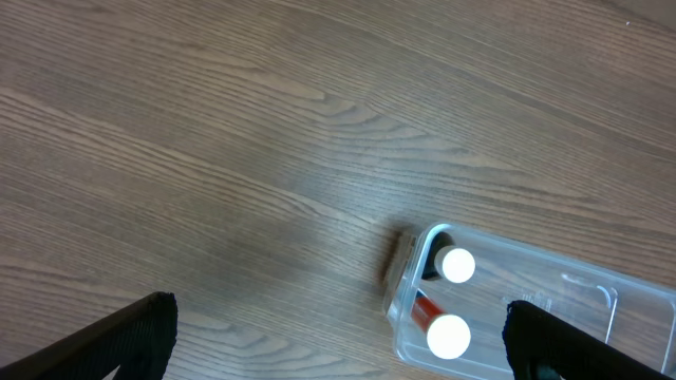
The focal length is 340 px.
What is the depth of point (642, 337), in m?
0.44
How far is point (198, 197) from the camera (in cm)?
37.9
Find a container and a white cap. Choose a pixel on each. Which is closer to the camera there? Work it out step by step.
Container: pixel (614, 305), depth: about 43.6 cm
White cap: pixel (449, 336), depth: about 26.5 cm
Depths: 26.5 < 43.6
Answer: white cap
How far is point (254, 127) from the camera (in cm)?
38.9
